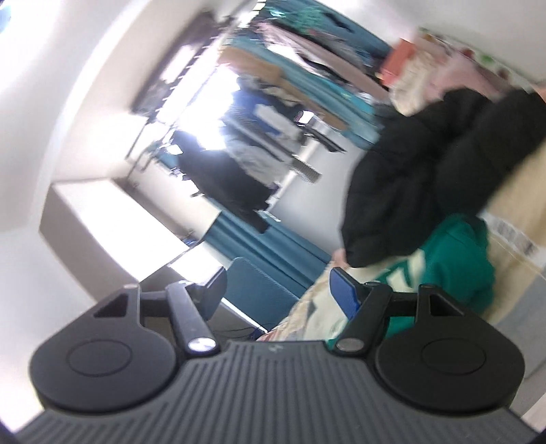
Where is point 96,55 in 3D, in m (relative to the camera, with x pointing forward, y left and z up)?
(0.974, 1.061, 0.923)

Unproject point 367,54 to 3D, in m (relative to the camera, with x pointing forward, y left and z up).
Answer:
(1.417, -0.612, 1.092)

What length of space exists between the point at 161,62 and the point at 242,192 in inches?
53.97

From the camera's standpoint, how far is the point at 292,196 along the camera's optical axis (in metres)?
2.530

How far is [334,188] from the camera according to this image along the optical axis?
2508mm

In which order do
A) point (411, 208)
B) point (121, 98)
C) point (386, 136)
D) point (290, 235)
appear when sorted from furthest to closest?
point (290, 235) → point (121, 98) → point (386, 136) → point (411, 208)

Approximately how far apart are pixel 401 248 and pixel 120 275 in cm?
155.7

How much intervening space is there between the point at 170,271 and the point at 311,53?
1.790m

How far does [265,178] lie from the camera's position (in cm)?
174.2

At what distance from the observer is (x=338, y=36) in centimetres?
132.8

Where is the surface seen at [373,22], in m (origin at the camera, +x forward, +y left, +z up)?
(1.454, -0.742, 1.490)

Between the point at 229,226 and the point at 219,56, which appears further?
the point at 229,226

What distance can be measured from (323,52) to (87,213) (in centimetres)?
194.7

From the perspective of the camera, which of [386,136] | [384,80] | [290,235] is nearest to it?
[386,136]

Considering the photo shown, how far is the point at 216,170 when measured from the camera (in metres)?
1.558

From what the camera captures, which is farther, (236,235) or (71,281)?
(236,235)

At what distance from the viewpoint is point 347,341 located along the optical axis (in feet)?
0.194

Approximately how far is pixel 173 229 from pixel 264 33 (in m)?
1.892

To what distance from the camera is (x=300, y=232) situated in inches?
101.67

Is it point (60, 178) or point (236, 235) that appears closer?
point (60, 178)

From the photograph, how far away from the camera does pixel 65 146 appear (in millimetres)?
1323

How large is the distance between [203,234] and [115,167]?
117.1 centimetres

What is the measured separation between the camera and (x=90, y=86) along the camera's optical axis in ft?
4.008
